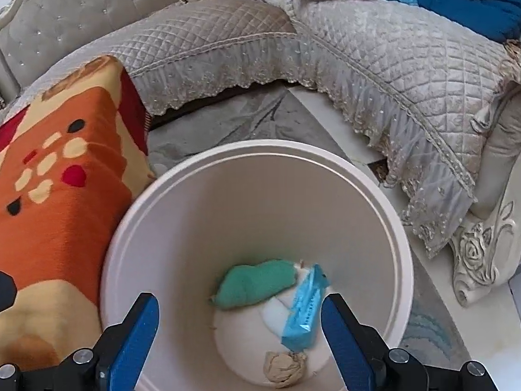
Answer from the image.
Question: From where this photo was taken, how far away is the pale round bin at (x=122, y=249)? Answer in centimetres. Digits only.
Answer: 25.7

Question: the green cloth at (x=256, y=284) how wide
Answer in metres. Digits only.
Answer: 0.061

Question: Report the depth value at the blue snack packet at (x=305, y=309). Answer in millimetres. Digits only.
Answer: 390

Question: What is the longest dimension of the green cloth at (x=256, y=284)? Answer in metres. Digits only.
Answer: 0.129

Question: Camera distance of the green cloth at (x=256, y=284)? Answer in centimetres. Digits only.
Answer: 42.5

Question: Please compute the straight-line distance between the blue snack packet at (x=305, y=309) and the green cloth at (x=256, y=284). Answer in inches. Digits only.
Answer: 3.3

